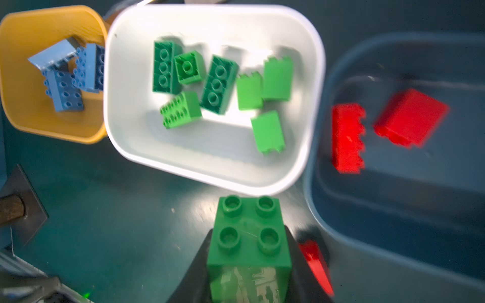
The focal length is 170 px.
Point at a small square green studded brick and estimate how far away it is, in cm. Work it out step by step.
Pixel: (266, 125)
Edges: (263, 114), (272, 150)
Apparent size = √((272 - 263)² + (150 - 114)²) = 37 px
True size ≈ 3.9 cm
Distance = focal length · true size / apparent size = 170 · 3.9 / 37 = 17.9 cm
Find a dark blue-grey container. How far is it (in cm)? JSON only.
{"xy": [406, 210], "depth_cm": 18.6}
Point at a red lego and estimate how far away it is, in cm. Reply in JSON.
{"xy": [413, 115], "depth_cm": 15.2}
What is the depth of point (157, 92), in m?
0.236
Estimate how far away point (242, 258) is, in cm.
6.8
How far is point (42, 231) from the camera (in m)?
0.404
